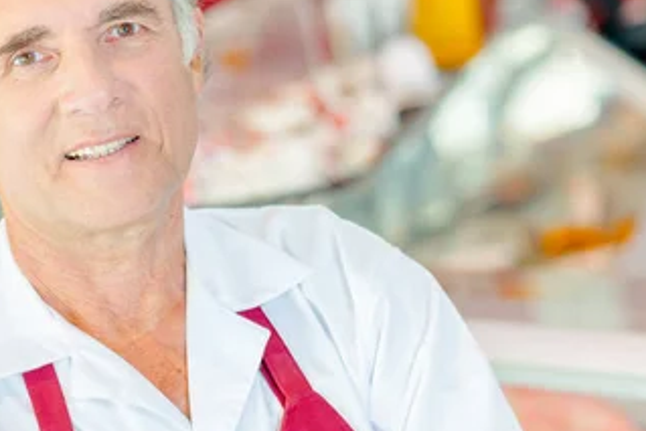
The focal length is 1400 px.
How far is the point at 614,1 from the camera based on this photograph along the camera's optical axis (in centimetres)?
373

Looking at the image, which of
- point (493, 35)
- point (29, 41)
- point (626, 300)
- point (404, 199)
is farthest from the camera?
point (493, 35)

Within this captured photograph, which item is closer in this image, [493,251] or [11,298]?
[11,298]

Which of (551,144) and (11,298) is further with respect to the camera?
(551,144)

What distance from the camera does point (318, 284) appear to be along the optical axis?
142cm

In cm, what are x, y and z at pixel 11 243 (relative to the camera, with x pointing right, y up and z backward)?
(-31, -3, -138)

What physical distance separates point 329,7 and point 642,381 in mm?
1977

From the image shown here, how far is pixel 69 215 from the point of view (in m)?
1.26

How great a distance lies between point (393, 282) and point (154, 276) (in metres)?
0.24

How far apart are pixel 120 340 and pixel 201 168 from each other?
178cm

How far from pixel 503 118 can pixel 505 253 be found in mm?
392

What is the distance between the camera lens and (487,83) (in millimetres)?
3246

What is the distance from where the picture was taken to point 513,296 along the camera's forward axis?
2.27 metres

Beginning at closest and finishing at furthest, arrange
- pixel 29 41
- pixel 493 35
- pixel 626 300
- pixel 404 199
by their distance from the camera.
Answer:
pixel 29 41, pixel 626 300, pixel 404 199, pixel 493 35

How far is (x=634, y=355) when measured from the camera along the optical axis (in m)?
1.90

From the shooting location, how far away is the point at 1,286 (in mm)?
1371

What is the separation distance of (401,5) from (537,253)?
2.68ft

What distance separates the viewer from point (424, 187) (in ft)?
10.1

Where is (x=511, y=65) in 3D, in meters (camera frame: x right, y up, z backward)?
(0.44, 0.35, -3.27)

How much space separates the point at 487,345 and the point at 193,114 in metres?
0.87

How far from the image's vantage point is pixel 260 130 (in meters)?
3.29

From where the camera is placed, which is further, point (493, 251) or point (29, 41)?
point (493, 251)

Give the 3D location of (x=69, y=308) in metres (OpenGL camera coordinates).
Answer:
(-0.25, -0.09, -1.38)
